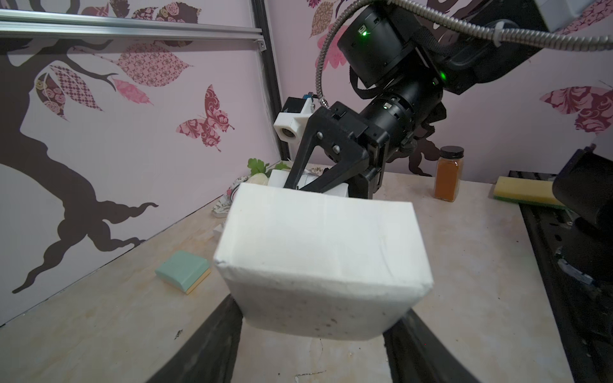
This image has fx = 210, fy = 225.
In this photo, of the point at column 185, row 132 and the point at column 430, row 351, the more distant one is the point at column 185, row 132.
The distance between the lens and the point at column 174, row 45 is fifty-four centimetres.
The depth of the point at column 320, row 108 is twenty centimetres.
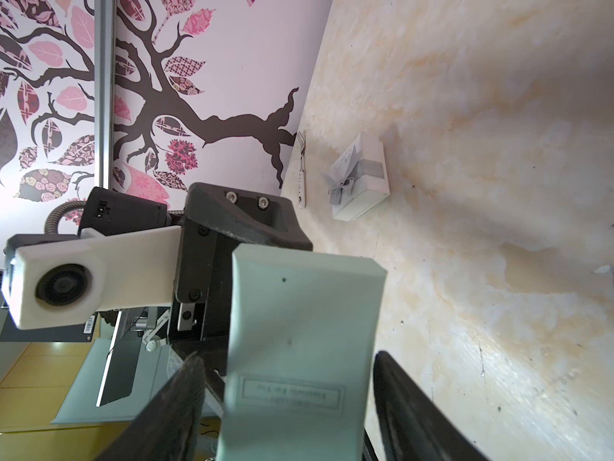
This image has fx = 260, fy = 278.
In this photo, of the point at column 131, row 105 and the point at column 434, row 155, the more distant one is the point at column 131, row 105.
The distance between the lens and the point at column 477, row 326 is twenty centimetres.
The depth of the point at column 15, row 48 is forty-six centimetres.
